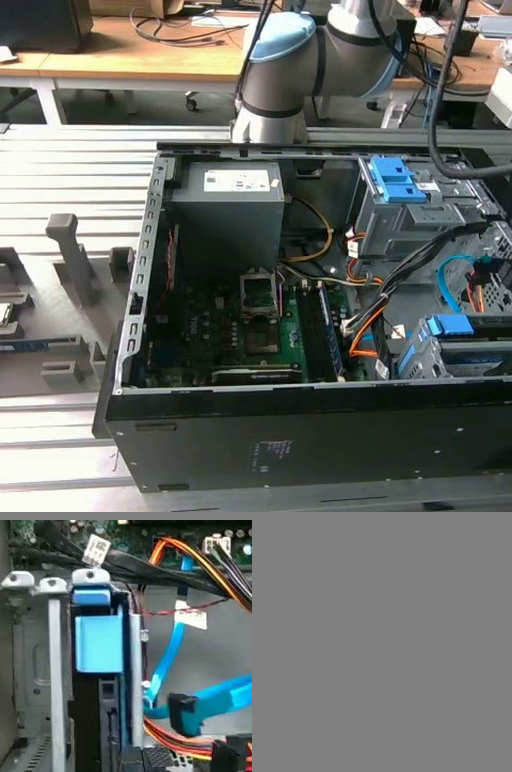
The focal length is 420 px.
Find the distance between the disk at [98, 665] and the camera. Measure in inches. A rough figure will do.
roughly 8 inches
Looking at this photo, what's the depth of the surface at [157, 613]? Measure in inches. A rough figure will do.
roughly 11 inches
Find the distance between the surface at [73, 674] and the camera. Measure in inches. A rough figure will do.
roughly 8 inches
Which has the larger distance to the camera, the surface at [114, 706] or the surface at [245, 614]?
the surface at [245, 614]
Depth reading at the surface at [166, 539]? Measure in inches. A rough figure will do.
roughly 12 inches
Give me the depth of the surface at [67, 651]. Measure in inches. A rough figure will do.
roughly 8 inches
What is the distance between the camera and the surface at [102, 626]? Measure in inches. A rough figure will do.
roughly 8 inches
